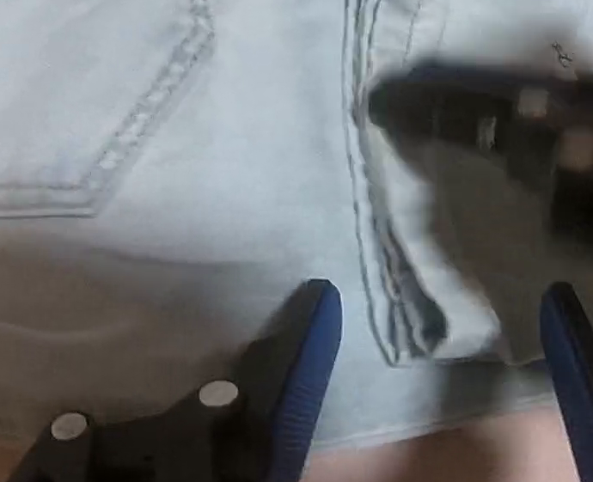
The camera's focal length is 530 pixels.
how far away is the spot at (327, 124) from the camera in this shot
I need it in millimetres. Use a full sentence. Along the camera's viewing axis, the spot at (327, 124) is 147 mm out.
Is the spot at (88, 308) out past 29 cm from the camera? no
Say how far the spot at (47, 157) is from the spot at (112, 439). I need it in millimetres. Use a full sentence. From the spot at (47, 157) to the spot at (112, 439) it is 70 mm.
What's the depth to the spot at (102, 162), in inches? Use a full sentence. The spot at (102, 162) appears at a camera distance of 4.9 in.
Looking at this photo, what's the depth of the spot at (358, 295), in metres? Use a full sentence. The distance from the camera to the spot at (358, 295) is 0.135 m.
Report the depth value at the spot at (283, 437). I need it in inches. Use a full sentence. The range from the camera to the spot at (283, 437) is 3.3 in.
